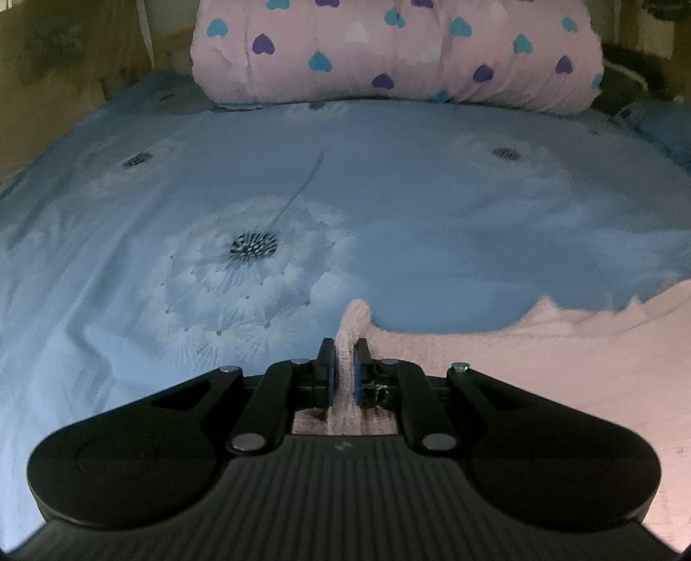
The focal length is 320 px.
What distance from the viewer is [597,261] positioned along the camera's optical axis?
222 mm

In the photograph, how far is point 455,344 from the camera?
6.49 inches

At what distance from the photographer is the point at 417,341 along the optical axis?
0.17 m

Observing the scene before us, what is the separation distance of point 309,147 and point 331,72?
0.21 m

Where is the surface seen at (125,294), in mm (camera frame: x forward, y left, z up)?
(225, 185, -19)

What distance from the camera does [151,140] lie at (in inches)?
20.88

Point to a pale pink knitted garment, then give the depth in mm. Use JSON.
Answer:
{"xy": [540, 371], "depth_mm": 144}

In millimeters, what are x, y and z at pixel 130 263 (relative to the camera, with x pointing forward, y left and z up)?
(253, 201, 7)

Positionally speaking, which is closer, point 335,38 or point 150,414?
point 150,414

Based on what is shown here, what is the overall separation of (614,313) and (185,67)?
4.713ft

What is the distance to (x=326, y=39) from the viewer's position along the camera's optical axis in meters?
0.45

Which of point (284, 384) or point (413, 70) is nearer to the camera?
point (284, 384)

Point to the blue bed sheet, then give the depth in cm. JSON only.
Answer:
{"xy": [388, 207], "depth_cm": 29.2}

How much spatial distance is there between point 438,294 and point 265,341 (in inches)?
4.57

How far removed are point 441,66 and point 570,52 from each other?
0.28m

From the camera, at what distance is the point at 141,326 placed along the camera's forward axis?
0.20 meters

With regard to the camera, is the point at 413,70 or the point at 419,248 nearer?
the point at 419,248

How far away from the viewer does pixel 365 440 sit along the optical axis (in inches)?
2.45

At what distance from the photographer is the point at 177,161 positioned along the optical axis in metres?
0.42
